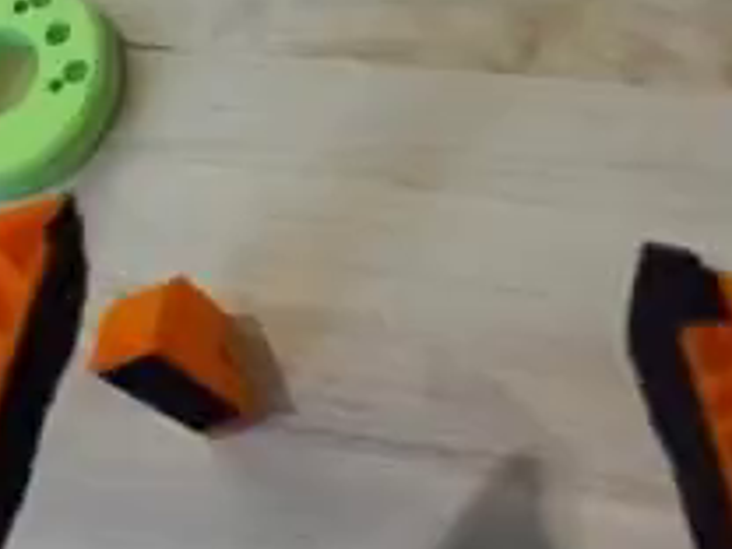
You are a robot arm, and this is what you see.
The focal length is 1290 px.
pixel (72, 462) distance from viewpoint ... 17.2 in
d(pixel (61, 160), pixel (198, 160)) ... 2.0 in
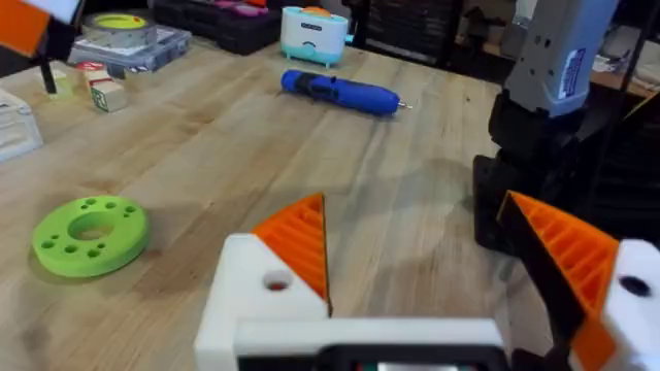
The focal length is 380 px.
pixel (307, 230) distance from viewpoint ... 5.5 in
d(pixel (396, 268), pixel (35, 258)) ... 12.8 in
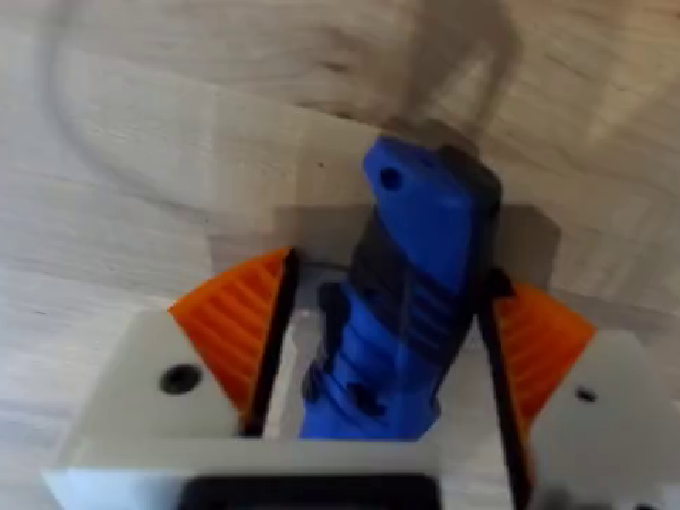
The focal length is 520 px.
pixel (108, 58) distance from viewpoint ... 6.5 in
d(pixel (608, 74), pixel (536, 404)) ... 4.1 in
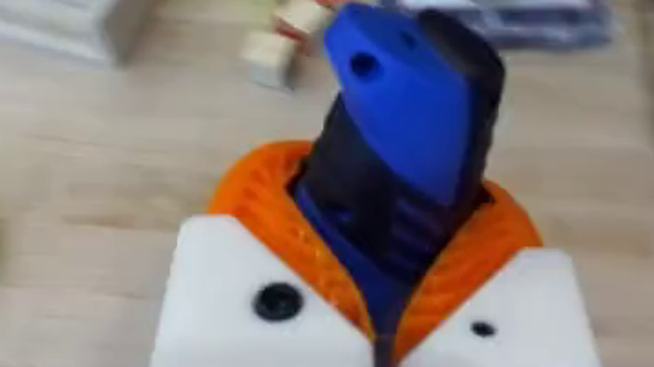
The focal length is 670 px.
pixel (605, 221) distance from viewpoint ... 18.2 in
d(pixel (388, 196), pixel (605, 221)) ... 13.5 in
